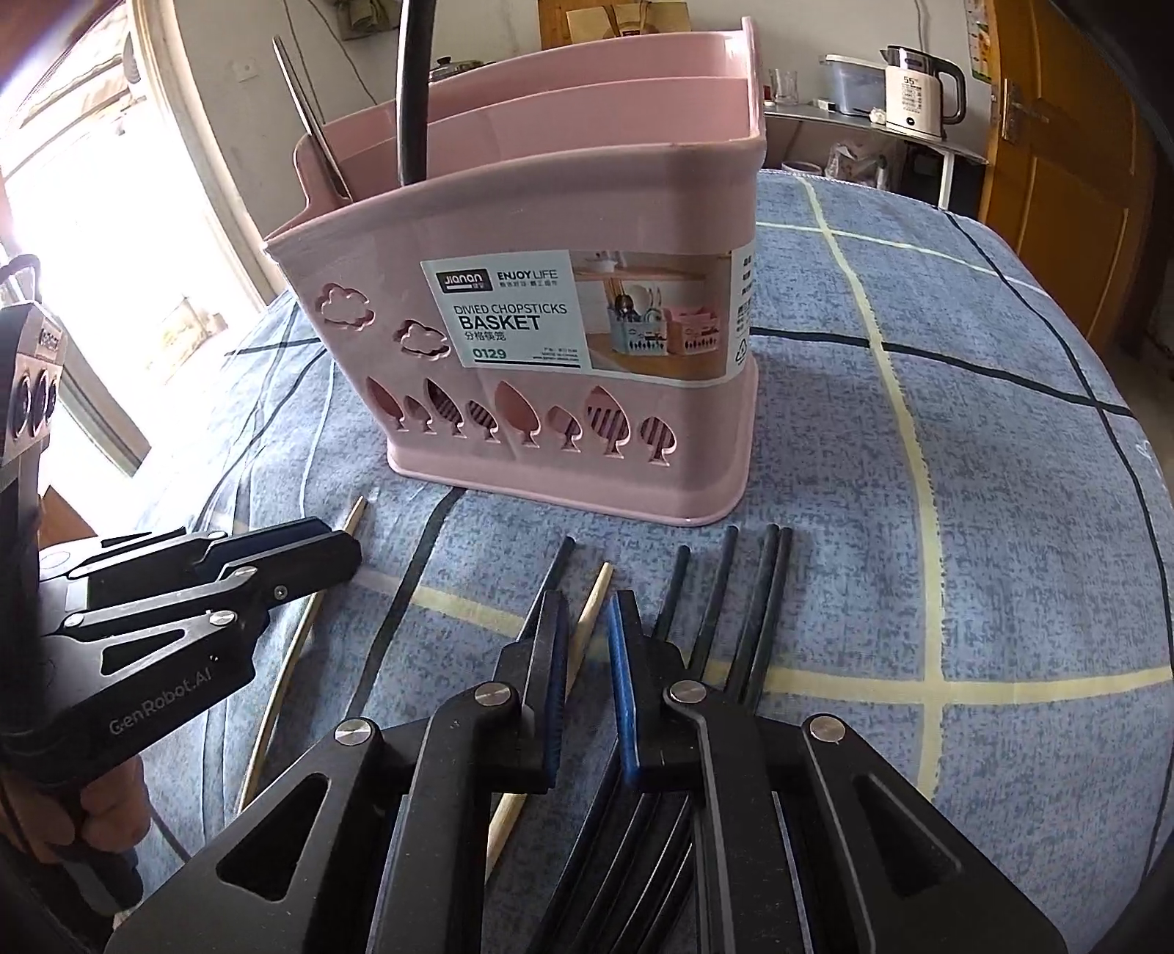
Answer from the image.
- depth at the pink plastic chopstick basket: 0.10 meters
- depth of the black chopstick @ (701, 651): 0.11 meters
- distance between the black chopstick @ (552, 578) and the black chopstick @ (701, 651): 0.05 meters
